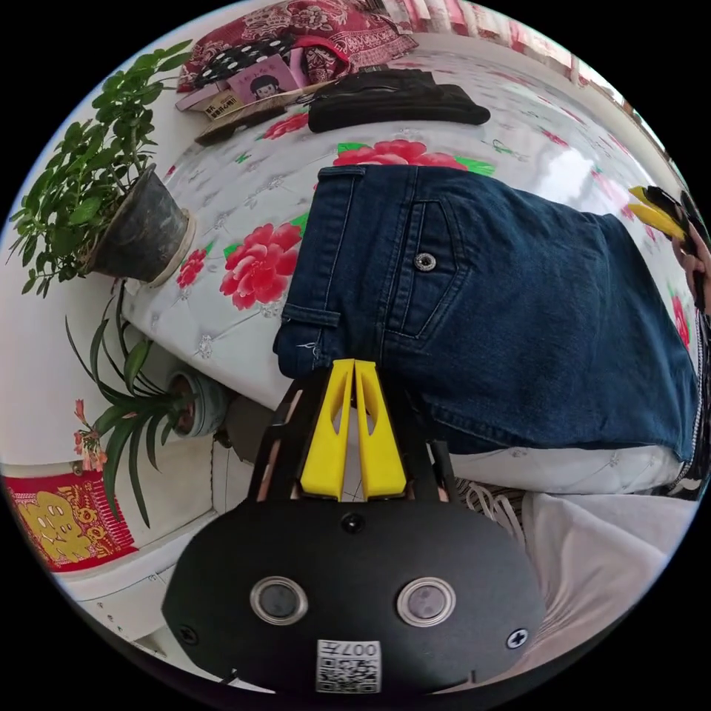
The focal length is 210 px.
the spot at pixel column 178, row 381 camera distance: 683 millimetres
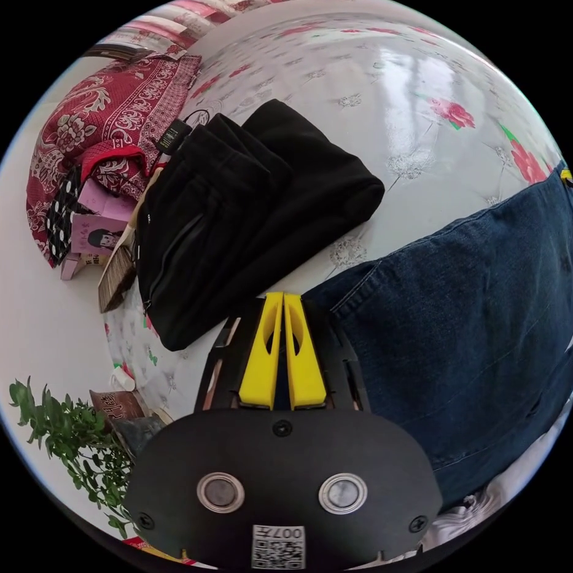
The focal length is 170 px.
the spot at pixel column 331, row 261 camera distance: 175 millimetres
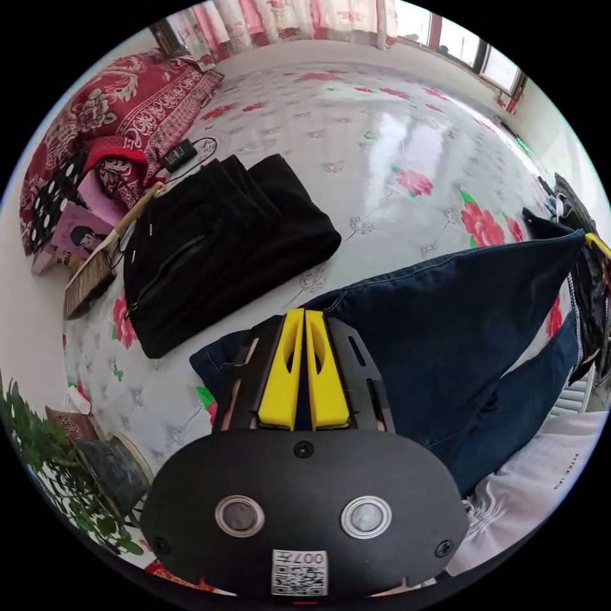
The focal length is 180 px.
the spot at pixel column 243, row 193 camera distance: 233 millimetres
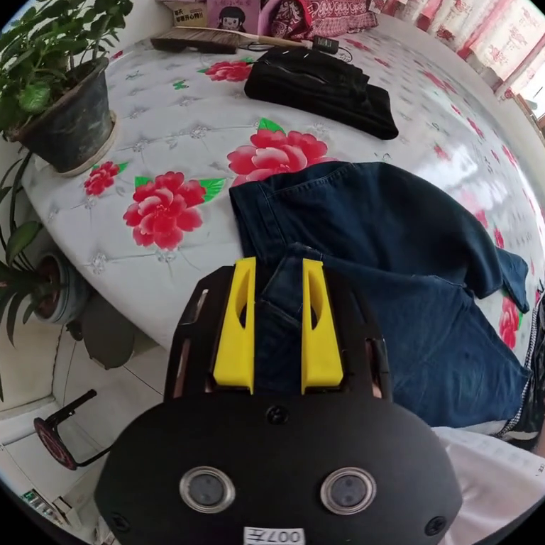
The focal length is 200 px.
the spot at pixel column 382, row 228 camera distance: 308 millimetres
